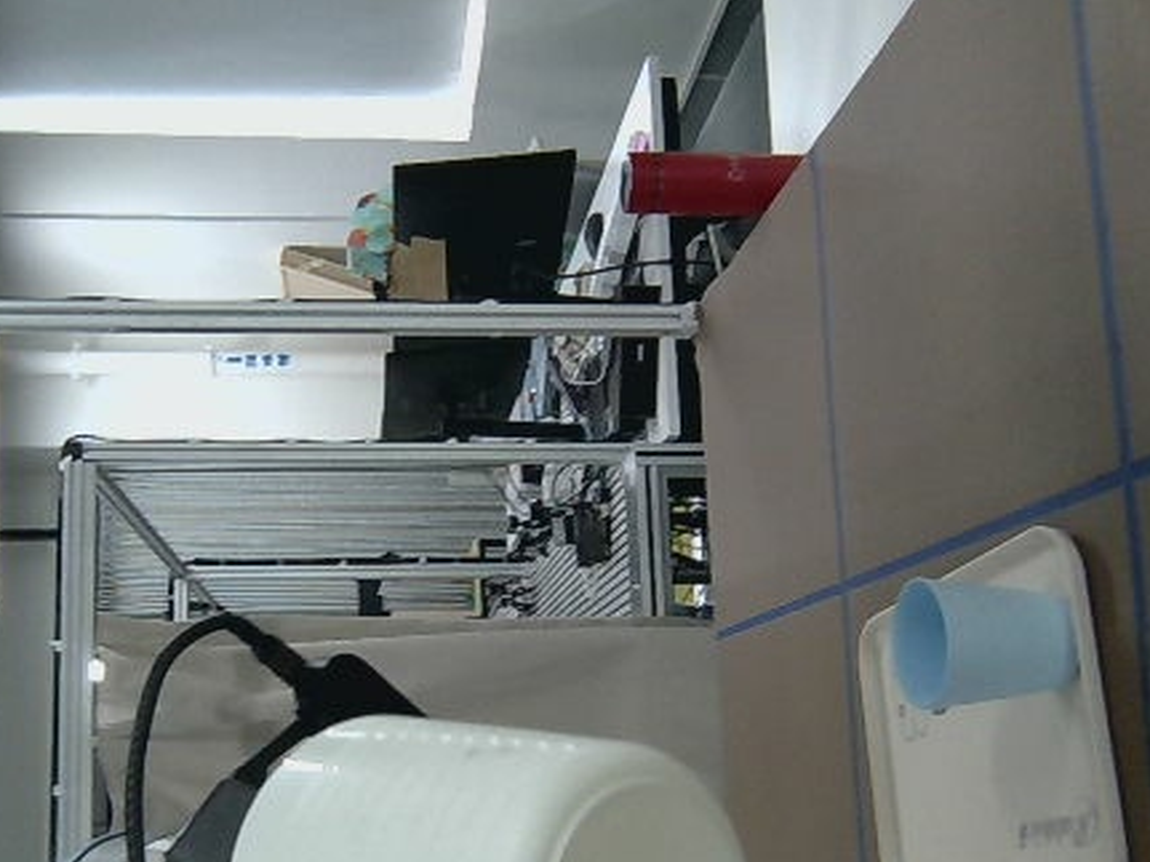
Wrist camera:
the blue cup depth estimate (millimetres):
684
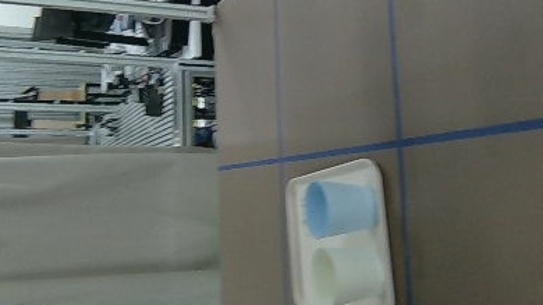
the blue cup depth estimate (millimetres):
832
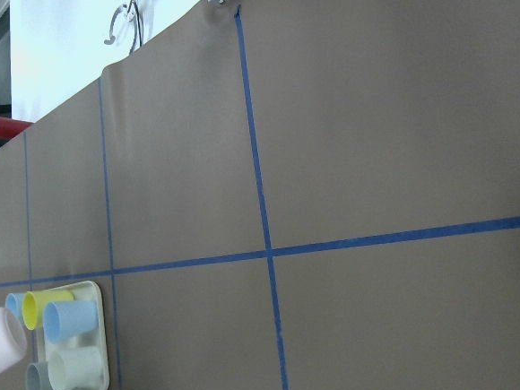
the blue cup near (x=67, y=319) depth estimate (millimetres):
766
